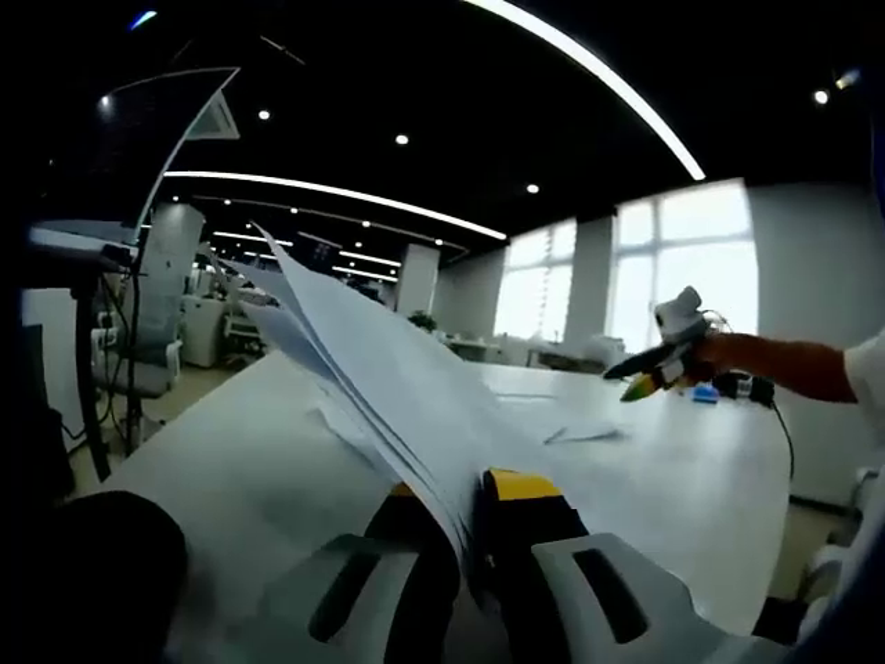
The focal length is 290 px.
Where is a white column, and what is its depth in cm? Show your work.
Pixel: (419, 269)
Edges: (398, 278), (435, 284)
Span in the image = √((435 − 398)² + (284 − 278)²) = 37 px
Real span ≈ 78.0 cm
Depth = focal length × real span / span in the image = 290 × 78.0 / 37 = 611.4 cm
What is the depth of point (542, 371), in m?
1.279
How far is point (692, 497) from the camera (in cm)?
18.1
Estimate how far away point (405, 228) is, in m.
5.550
